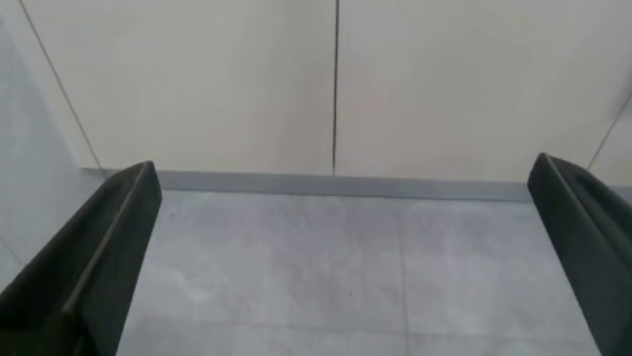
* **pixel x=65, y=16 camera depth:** 66.7 cm
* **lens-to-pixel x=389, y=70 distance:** 71.2 cm
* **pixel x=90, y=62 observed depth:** 72.2 cm
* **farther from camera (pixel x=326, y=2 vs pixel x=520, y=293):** pixel x=520, y=293
